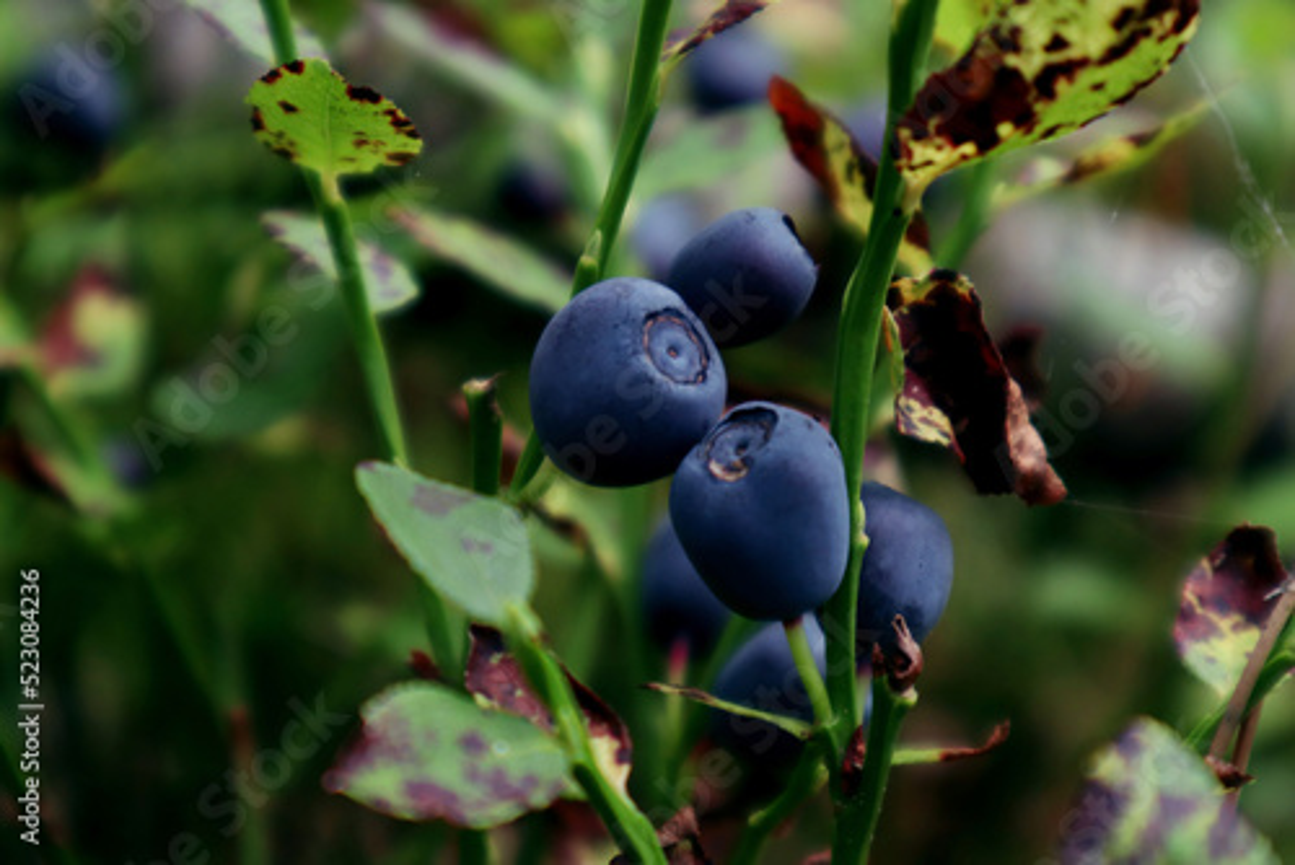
I want to know how far the yellowing leaf near <330, 120> is from the camera. Tell me briefly. Answer: Somewhere near 9.6cm.
In the real world, how wide is the red-tinged leaf near <967, 389>? Tell me briefly. Answer: Just about 0.5cm.
Between the blueberry near <765, 511> and the yellowing leaf near <330, 120>, how far is it? Tell me briefly. Answer: Somewhere around 2.7cm.
